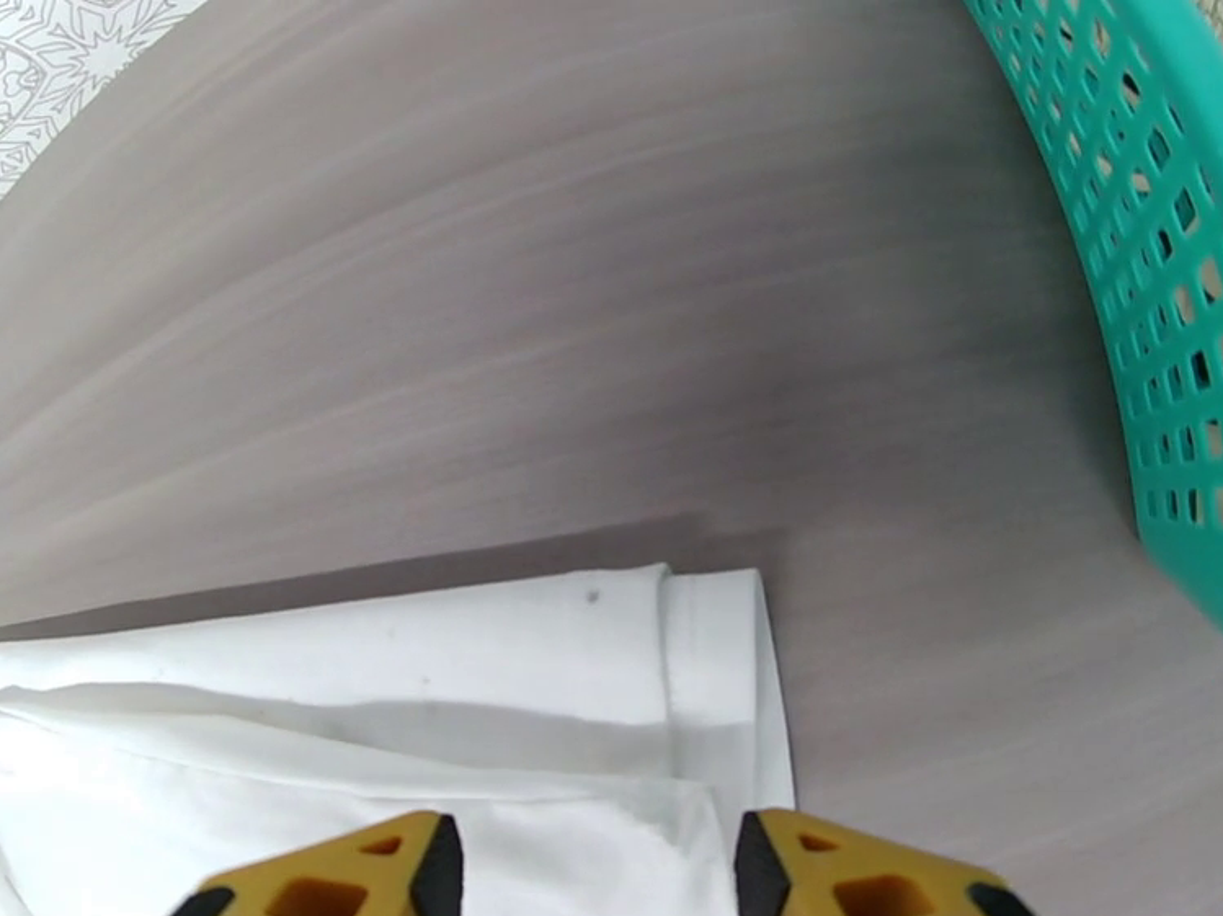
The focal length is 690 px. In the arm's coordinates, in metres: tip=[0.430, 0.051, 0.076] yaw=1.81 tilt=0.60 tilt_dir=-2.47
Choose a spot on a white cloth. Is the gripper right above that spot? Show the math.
White cloth: pixel (593, 719)
Where the gripper would land: (699, 734)
Gap right in the image ≈ -0.025 m
Gap up in the image ≈ 0.002 m
Image right, in the arm's axes = (cos(yaw), sin(yaw)) = (cos(1.81), sin(1.81)) = (-0.237, 0.972)
Image up, in the arm's axes = (-sin(yaw), cos(yaw)) = (-0.972, -0.237)
Move = gap right × image right + gap up × image up = -0.025 × (-0.237, 0.972) + 0.002 × (-0.972, -0.237) = (0.004, -0.025) m
Goal = tip + move = (0.430, 0.051) + (0.004, -0.025) = (0.434, 0.026) m
Length of the move = √(0.004² + (-0.025)²) = 0.025 m
Lined up (within 0.02 m)? 0.025 ≥ 0.02, so no
